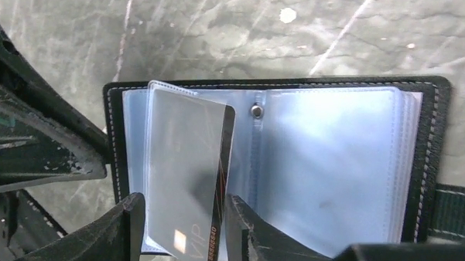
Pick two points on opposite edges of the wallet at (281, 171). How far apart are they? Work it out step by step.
Physical span ≈ 15.2 cm
Opposite edges: (113, 185), (439, 158)
Span in the image = √((439 - 113)² + (185 - 158)²) = 327 px
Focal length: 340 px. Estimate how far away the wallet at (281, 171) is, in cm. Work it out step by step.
Distance = focal length · physical span / span in the image = 340 · 15.2 / 327 = 15.8 cm
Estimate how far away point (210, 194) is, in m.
0.152
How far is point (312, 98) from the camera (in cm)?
15.2
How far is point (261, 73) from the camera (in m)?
0.172
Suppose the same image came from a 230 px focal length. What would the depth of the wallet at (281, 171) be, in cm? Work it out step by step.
Distance = focal length · physical span / span in the image = 230 · 15.2 / 327 = 10.7 cm
